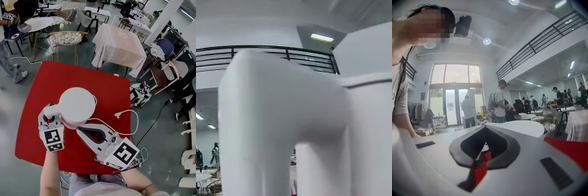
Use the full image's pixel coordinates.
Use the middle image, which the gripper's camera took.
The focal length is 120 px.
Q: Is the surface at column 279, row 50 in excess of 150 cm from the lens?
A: yep
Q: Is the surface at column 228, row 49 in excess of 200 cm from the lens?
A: yep
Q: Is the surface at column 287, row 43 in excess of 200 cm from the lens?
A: yep
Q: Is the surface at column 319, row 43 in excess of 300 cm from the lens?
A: yep
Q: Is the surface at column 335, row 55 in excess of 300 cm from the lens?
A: yep
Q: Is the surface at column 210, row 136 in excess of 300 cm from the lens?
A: yep
